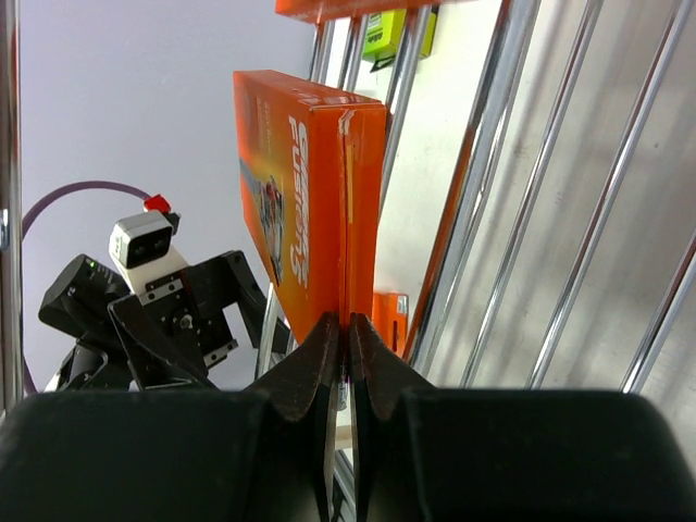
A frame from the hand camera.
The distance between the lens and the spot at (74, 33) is 63.2 centimeters.
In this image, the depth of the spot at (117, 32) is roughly 65.3 centimeters.
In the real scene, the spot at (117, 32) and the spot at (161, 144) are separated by 17.5 centimeters, point to point.
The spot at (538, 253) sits 33.5 centimeters from the camera.
